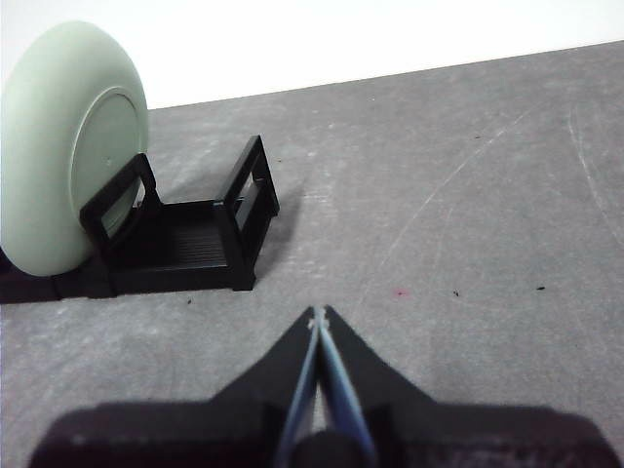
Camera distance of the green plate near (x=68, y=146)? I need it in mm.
287 mm
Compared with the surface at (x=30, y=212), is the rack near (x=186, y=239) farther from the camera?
Yes
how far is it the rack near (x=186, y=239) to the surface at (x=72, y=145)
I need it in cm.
13.8 cm
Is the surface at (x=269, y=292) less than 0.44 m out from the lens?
Yes
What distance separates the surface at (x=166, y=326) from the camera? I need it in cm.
31.9 cm
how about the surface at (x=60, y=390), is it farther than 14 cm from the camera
Yes
